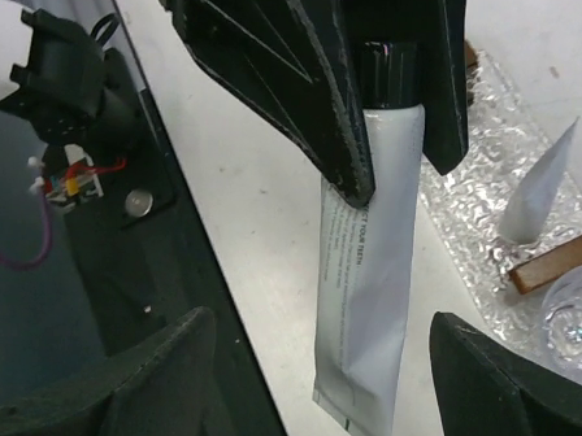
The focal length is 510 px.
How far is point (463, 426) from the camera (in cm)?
11.5
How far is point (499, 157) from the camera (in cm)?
43.7
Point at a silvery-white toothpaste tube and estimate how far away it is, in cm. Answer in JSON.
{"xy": [365, 242], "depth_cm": 16.6}
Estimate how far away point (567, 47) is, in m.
0.445
